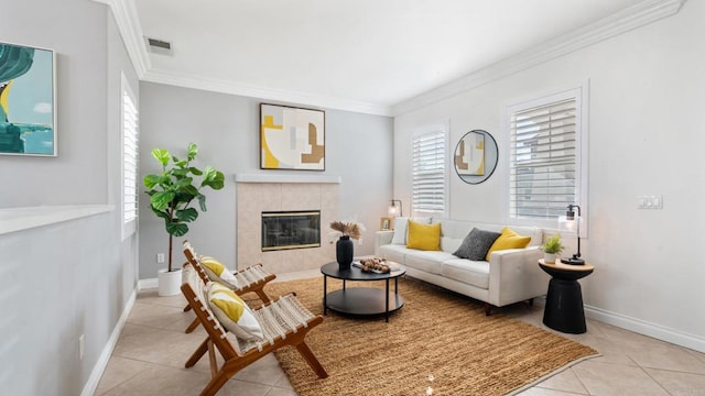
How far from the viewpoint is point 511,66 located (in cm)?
396

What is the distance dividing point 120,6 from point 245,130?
2.32 meters

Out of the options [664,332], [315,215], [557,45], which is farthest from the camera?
[315,215]

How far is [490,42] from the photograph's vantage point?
3525 mm

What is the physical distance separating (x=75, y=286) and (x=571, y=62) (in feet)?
14.9

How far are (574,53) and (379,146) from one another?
3.29 m

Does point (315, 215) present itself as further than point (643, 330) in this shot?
Yes

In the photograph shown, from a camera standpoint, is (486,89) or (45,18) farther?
(486,89)

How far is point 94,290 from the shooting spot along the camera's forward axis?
2.12 meters

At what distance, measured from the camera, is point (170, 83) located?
173 inches

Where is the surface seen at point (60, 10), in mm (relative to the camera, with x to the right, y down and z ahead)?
(-2109, -1354, 2361)

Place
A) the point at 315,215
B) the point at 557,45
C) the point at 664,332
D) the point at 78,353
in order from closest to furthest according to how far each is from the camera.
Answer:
the point at 78,353 < the point at 664,332 < the point at 557,45 < the point at 315,215

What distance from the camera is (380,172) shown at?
20.1 feet

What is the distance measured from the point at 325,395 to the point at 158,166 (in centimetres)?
375

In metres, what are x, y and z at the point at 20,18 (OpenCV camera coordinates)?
(-2.26, -1.23, 2.23)

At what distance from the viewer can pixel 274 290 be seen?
4.15 metres

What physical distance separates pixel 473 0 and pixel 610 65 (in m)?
1.53

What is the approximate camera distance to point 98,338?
2.23 metres

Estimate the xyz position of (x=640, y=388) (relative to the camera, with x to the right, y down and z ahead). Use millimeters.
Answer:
(1826, 1212, 2076)

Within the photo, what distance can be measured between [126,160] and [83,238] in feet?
5.23

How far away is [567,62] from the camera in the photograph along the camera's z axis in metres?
3.45

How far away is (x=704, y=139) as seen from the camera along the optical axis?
8.32 ft
